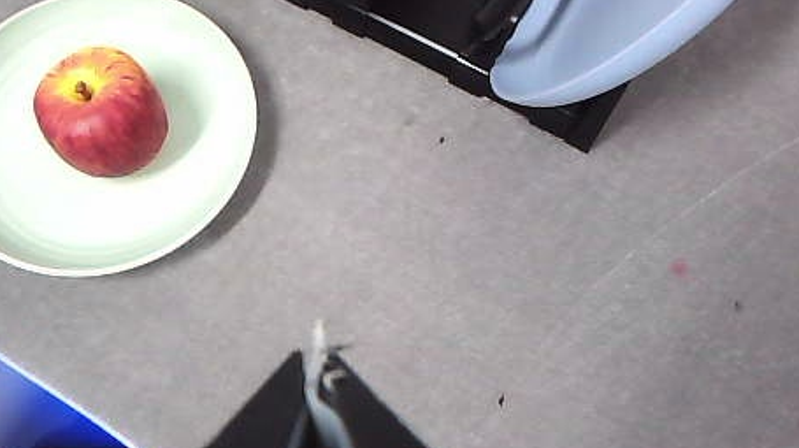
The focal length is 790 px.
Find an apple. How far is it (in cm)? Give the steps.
Pixel: (100, 111)
Endpoints: (64, 58), (138, 169)
Span in the image = √((138 - 64)² + (169 - 58)²) = 133 px
Actual span ≈ 7.6 cm
Depth = focal length · actual span / span in the image = 790 · 7.6 / 133 = 45.1 cm
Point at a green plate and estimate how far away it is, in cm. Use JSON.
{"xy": [23, 197], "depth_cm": 48.8}
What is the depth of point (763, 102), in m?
0.506
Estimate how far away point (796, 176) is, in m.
0.487
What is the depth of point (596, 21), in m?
0.477
